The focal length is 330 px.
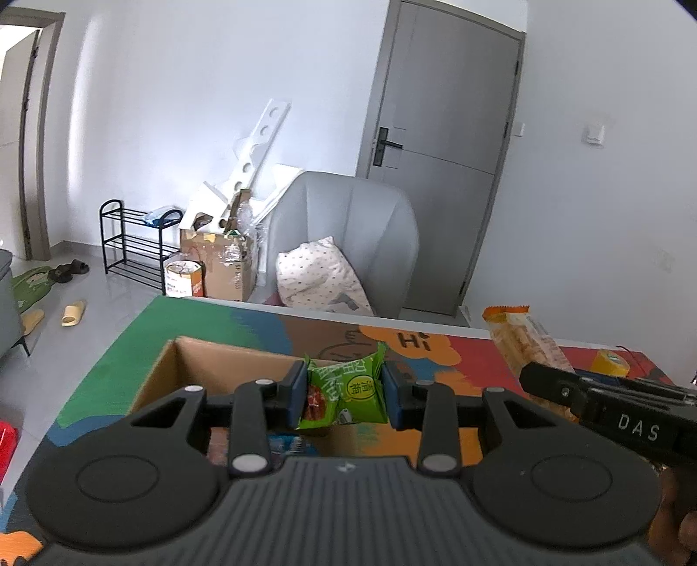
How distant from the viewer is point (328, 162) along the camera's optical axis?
70.49 inches

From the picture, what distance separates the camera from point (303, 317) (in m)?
0.522

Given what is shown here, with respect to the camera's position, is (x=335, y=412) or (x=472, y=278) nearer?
(x=335, y=412)

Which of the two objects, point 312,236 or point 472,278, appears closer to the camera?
point 312,236

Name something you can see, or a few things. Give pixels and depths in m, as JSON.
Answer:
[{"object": "small green snack packet", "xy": [348, 392], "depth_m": 0.136}, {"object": "yellow tape roll", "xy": [612, 361], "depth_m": 0.442}, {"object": "open cardboard box", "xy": [174, 370], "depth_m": 0.251}, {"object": "black shoe rack", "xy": [135, 244], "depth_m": 1.965}, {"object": "pillow", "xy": [318, 274], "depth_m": 0.963}]

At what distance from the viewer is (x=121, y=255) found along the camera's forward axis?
1.989 metres

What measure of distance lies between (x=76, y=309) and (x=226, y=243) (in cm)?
100.5

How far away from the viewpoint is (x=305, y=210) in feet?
3.338

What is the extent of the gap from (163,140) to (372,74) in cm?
136.2

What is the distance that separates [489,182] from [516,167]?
24.3 cm

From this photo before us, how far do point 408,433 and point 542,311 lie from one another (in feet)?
4.070

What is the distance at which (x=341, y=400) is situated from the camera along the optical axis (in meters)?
0.135

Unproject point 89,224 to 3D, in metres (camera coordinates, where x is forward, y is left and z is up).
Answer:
(1.908, 1.989, 0.523)

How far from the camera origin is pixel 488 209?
1.883 metres

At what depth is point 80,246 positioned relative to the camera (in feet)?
6.431

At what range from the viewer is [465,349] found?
20.15 inches

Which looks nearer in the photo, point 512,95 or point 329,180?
point 329,180

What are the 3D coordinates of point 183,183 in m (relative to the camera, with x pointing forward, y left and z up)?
(1.813, 1.035, 0.695)
